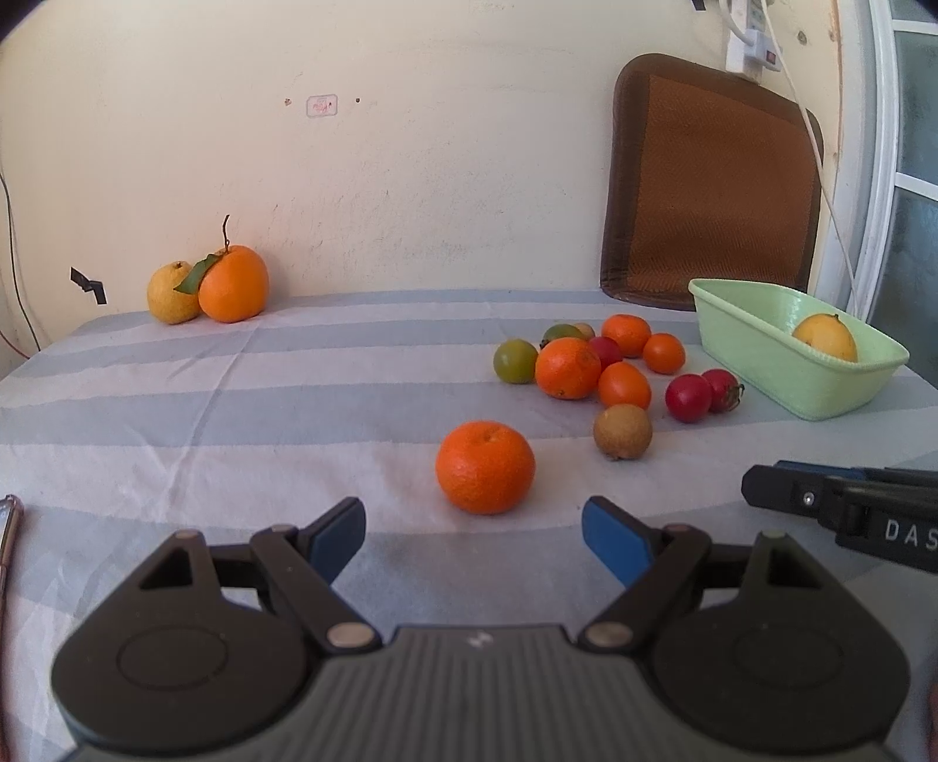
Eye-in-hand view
Operator: If you stood beside the camera facing the same way as the lens, which side is the yellow fruit at (172, 292) on, left or right? Format: JSON
Robot: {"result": "left"}
Operator: If pixel size alone were used to judge real size, would that method underestimate or overestimate the yellow fruit at (172, 292) relative to the lone mandarin at (485, 467)? Format: JSON
Robot: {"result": "underestimate"}
Operator: In standard pixel coordinates, does the brown round fruit at (622, 431) have a smaller x-coordinate than the yellow fruit at (172, 292)? Format: JSON
Robot: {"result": "no"}
Operator: Imagine showing someone this image flipped left-to-right; which object would they see farther right, the brown round fruit at (622, 431) or the leaf? Format: JSON
Robot: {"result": "the leaf"}
Operator: In a per-half count of items, which half's total, left or right, does the leaf not add to? Format: JSON
Robot: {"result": "right"}
Operator: Suppose you trimmed away the left half of the picture. Would most of the pale green basket at (762, 364) remain? Format: JSON
Robot: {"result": "yes"}
